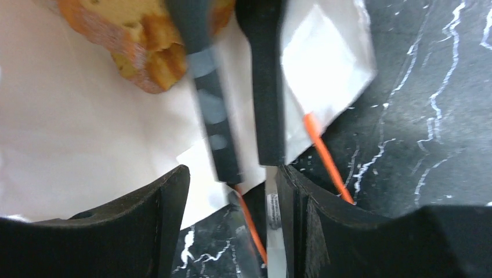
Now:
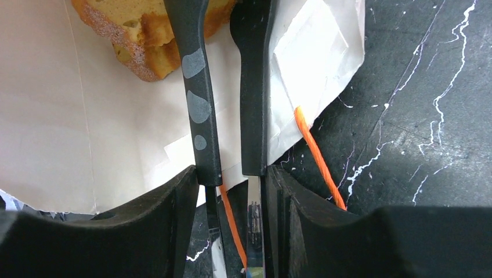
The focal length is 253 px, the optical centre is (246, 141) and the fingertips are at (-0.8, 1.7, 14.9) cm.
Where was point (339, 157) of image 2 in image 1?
[344, 156]
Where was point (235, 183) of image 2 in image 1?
[252, 185]
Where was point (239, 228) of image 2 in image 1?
[258, 227]
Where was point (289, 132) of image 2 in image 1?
[299, 139]
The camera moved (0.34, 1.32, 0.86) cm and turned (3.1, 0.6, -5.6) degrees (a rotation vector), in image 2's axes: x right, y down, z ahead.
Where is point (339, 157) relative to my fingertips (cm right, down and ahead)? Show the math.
Match in image 1: (344, 156)
Lens distortion: small
With the camera's turn undone = (344, 156) rotated by (-3.1, -0.6, 5.6) degrees = (339, 179)
Parallax in y = 179 - 157 = 22 px
Pixels from centre = 179 - 141 = 38 px
Depth = (focal length * move down - pixels from centre * move ahead) / parallax = (253 * 1.32 - 38 * 0.86) / 22 = (333.96 - 32.68) / 22 = 301.28 / 22 = 13.7 cm
Right of the camera = (x - centre x) * depth / focal length = (339 - 246) * 13.7 / 253 = 5.0 cm
Down from the camera = (y - centre y) * depth / focal length = (157 - 141) * 13.7 / 253 = 0.9 cm
Offset = (right, down, depth) - fingertips = (5.0, 0.9, 13.7) - (-0.8, 1.7, 14.9) = (5.8, -0.8, -1.2) cm
Between the fingers? no
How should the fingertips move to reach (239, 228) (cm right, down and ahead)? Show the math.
Match in image 1: (258, 227)
Lens distortion: small
With the camera's turn undone = (258, 227) rotated by (-3.1, -0.6, 5.6) degrees = (246, 243)
Parallax in y = 243 - 228 = 15 px
Pixels from centre = 243 - 141 = 102 px
Depth = (focal length * move down - pixels from centre * move ahead) / parallax = (253 * 1.32 - 102 * 0.86) / 15 = (333.96 - 87.72) / 15 = 246.24 / 15 = 16.4 cm
Right of the camera = (x - centre x) * depth / focal length = (239 - 246) * 16.4 / 253 = -0.5 cm
Down from the camera = (y - centre y) * depth / focal length = (228 - 141) * 16.4 / 253 = 5.6 cm
Offset = (right, down, depth) - fingertips = (-0.5, 5.6, 16.4) - (-0.8, 1.7, 14.9) = (0.3, 3.9, 1.5) cm
Between the fingers? no
